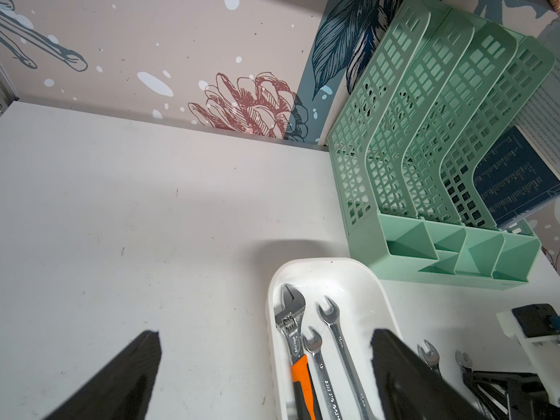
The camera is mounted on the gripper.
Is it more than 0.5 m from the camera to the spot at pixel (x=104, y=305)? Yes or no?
no
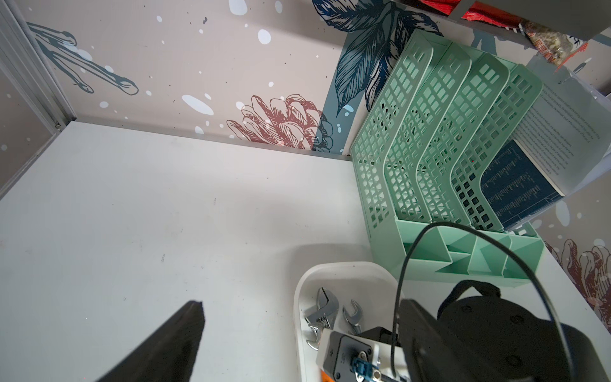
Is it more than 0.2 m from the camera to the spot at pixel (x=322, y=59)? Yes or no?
yes
